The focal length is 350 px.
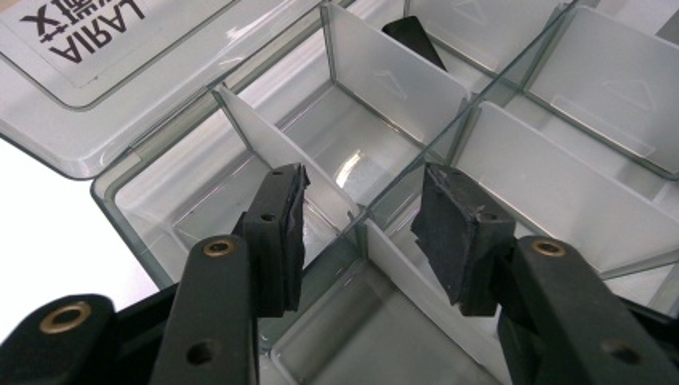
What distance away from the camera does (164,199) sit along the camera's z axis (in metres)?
0.14

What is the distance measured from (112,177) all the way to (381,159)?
93 millimetres

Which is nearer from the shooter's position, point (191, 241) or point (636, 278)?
point (636, 278)

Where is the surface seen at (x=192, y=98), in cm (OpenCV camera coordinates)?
(-4.6, -2.9, 10.9)

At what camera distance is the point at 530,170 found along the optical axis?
0.10m

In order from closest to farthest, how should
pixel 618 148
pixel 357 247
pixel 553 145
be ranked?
pixel 553 145 < pixel 357 247 < pixel 618 148

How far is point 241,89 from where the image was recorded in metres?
0.12

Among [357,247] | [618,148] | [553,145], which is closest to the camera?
[553,145]

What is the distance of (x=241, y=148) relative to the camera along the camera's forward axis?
14.9 centimetres

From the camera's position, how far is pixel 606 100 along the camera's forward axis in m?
0.12

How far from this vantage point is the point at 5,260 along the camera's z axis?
5.48 inches

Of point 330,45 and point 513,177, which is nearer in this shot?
point 513,177

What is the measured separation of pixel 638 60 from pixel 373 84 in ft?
0.28

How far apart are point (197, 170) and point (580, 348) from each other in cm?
14.0

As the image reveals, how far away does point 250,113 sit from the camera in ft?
0.34

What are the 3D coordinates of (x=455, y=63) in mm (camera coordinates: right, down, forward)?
(53, -59, 157)

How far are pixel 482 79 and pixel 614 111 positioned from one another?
5.0 centimetres

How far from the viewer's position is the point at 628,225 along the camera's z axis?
0.09 metres

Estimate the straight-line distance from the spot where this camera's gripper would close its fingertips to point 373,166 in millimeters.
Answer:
31

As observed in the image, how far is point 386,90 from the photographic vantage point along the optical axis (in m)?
0.13

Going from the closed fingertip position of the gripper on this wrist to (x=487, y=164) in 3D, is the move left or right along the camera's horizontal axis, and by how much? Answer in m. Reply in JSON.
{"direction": "right", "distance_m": 0.040}

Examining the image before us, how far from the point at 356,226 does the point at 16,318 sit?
13.8 cm

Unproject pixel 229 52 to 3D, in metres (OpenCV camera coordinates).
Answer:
(-0.036, -0.047, 0.115)

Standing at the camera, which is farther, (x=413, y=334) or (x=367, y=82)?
(x=367, y=82)

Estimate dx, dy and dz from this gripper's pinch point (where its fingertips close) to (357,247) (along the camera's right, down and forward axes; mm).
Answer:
(-4, 16, 0)

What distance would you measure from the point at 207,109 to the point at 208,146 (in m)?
0.04

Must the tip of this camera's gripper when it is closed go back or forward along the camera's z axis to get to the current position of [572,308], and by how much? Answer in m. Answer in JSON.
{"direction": "back", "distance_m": 0.066}
